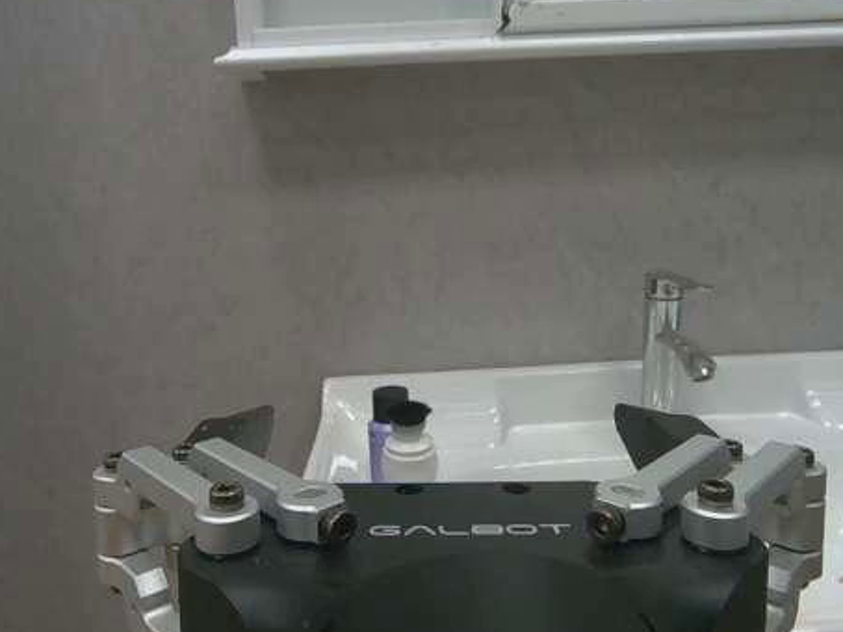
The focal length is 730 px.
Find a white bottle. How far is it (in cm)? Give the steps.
Location: (411, 454)
Endpoints: (387, 442), (433, 442)
Size in the image = 433 - 387 = 46 px
Real size ≈ 3.6 cm
Depth = focal length * real size / size in the image = 730 * 3.6 / 46 = 57.1 cm
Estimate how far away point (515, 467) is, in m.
0.807
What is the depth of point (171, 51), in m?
0.851
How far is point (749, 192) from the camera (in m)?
0.894
